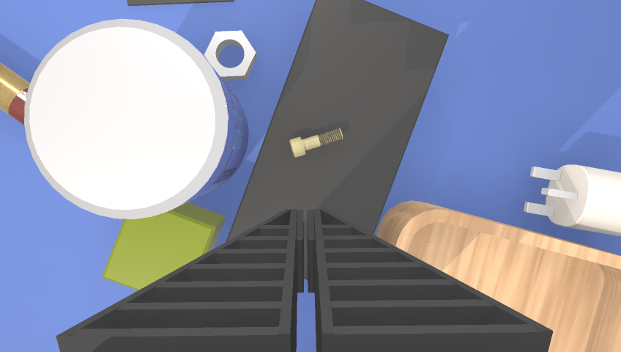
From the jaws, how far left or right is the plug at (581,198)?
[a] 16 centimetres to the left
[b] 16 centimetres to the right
b
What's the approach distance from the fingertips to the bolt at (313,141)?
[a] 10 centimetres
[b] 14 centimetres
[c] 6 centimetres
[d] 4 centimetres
a
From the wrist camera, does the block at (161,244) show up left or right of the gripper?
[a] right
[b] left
b
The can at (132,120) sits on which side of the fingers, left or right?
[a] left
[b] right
a
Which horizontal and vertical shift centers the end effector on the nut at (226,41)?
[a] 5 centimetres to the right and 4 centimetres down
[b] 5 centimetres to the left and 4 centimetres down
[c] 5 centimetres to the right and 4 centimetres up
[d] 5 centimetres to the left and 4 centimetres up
d
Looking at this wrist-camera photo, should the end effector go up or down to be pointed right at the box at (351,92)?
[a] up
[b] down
a
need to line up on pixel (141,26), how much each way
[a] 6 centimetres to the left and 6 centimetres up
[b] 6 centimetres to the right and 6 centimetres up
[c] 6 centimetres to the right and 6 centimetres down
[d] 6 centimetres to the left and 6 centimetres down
a
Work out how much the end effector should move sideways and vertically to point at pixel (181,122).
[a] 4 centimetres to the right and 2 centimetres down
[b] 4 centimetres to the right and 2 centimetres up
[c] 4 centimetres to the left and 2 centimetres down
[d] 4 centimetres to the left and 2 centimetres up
d
